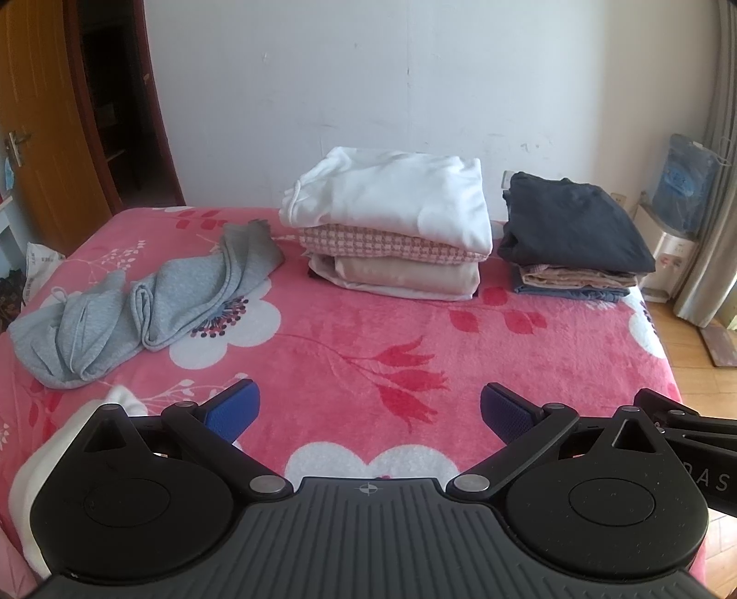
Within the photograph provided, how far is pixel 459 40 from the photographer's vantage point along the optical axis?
37.23 inches

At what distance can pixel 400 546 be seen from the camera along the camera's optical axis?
4.6cm

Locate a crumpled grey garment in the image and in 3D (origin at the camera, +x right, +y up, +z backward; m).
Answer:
[137,303], at (-0.372, 0.005, -0.473)

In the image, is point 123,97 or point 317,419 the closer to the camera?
point 317,419

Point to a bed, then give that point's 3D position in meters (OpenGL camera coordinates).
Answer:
(368,322), at (-0.001, -0.024, -0.521)

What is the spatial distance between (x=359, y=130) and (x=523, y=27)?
785 mm

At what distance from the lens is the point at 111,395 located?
0.377 meters

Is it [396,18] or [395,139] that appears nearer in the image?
[396,18]

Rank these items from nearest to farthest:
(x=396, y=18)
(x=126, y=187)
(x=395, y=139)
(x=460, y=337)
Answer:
(x=460, y=337)
(x=396, y=18)
(x=395, y=139)
(x=126, y=187)

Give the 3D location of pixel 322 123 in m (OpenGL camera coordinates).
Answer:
(-0.191, 0.745, -1.276)

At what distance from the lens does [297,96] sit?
1203 millimetres

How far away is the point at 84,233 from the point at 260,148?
1270 millimetres

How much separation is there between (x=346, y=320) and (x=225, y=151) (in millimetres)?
1331

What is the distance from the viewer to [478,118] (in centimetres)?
114.5

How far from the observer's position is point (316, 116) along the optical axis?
49.42 inches

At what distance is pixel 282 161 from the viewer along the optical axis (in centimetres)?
142.4

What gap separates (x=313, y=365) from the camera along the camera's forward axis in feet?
1.526

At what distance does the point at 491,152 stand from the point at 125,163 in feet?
8.277

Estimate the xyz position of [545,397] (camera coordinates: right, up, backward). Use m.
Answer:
(0.234, -0.121, -0.411)

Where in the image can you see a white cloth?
(46, 460)
